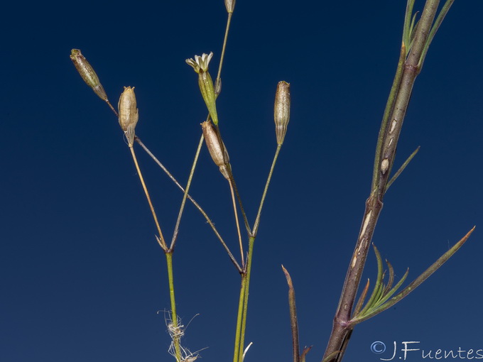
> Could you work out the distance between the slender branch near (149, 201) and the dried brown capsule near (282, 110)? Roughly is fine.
The distance is about 3 centimeters.
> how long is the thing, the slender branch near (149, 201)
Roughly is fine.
Estimated 2 centimeters.
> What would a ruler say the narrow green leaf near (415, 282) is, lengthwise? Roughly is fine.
Roughly 3 centimeters.
